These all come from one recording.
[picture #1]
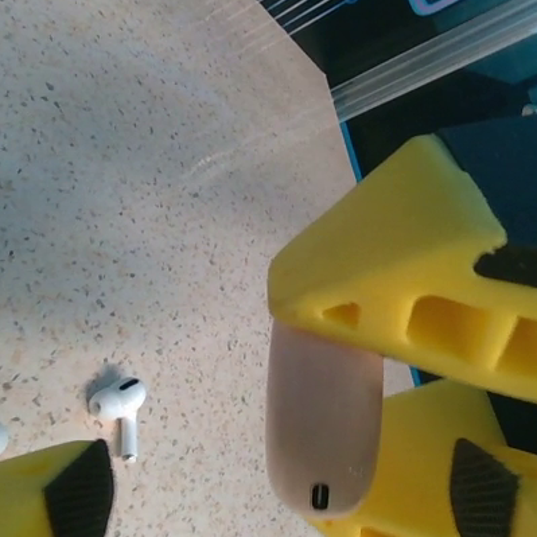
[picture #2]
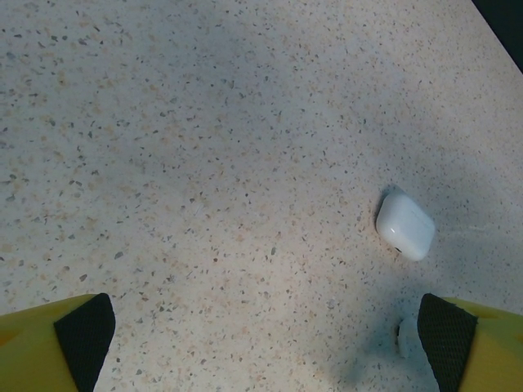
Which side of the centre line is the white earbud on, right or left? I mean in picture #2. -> right
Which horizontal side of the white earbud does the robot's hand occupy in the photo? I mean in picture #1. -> right
